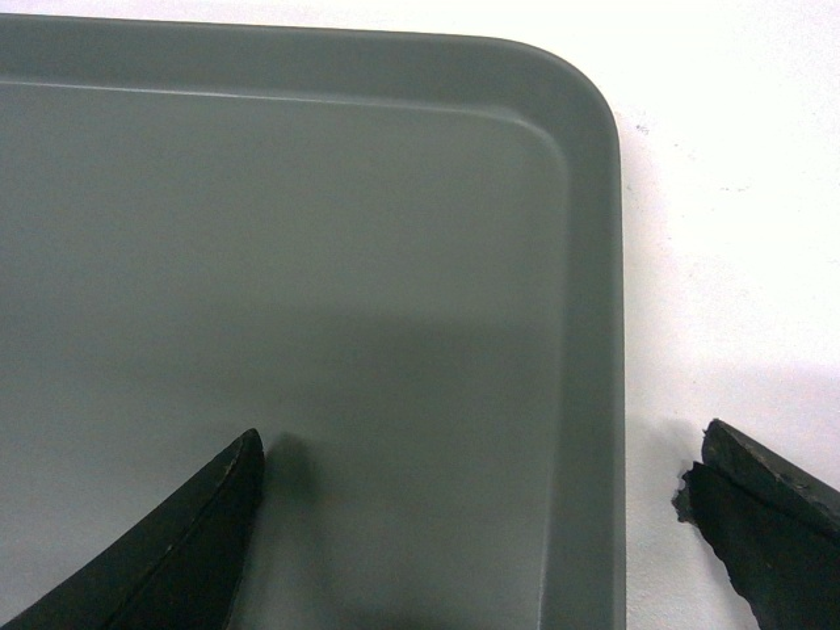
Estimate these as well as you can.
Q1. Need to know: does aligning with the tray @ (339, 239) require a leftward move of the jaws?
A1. yes

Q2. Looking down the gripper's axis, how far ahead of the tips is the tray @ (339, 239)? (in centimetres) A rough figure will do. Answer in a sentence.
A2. The fingertips would draw level with the tray @ (339, 239) after a forward move of 4 centimetres.

